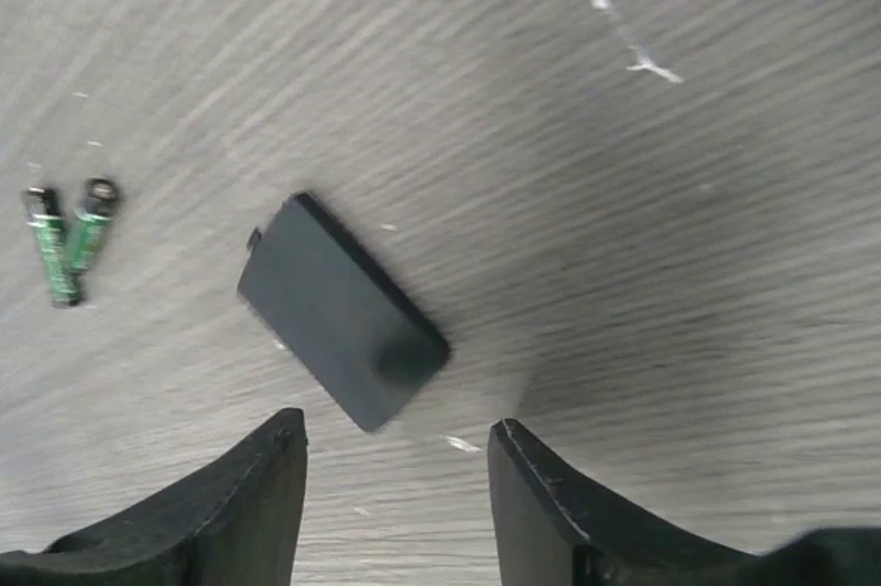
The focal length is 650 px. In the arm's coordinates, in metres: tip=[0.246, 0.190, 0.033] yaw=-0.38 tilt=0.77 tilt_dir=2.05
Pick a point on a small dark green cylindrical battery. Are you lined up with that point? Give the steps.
Small dark green cylindrical battery: pixel (42, 207)
Where the gripper would land if it went straight down: (443, 400)
Gap right in the picture ≈ -0.162 m
Gap up in the picture ≈ 0.032 m
Picture right, in the arm's axes = (cos(yaw), sin(yaw)) = (cos(-0.38), sin(-0.38)) = (0.929, -0.371)
Picture up, in the arm's axes = (-sin(yaw), cos(yaw)) = (0.371, 0.929)
Move = gap right × picture right + gap up × picture up = -0.162 × (0.929, -0.371) + 0.032 × (0.371, 0.929) = (-0.139, 0.090) m
Goal = tip + move = (0.246, 0.190) + (-0.139, 0.090) = (0.107, 0.280) m
Distance to move = √((-0.139)² + 0.090²) = 0.166 m
Lined up (within 0.02 m)? 0.166 ≥ 0.02, so no
